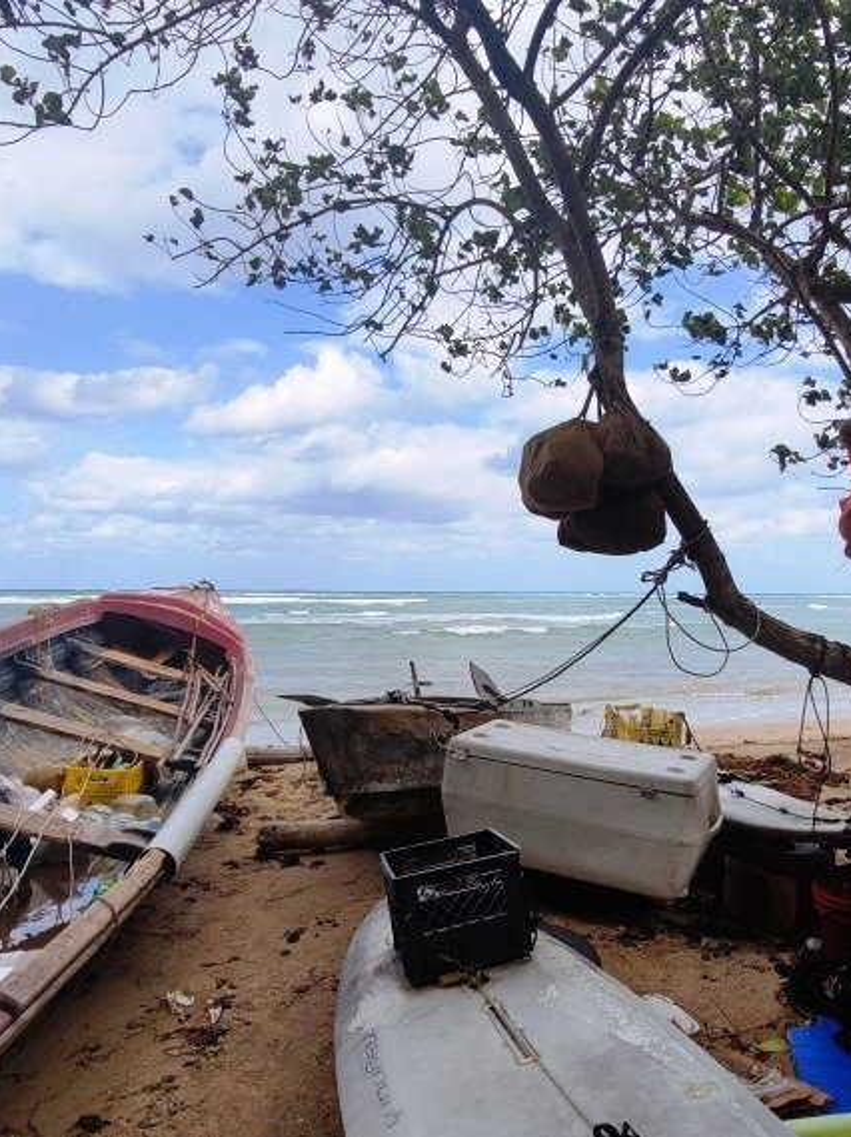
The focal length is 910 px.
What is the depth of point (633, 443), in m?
3.242
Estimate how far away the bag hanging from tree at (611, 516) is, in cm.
334.4
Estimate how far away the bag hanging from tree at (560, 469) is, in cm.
312.1
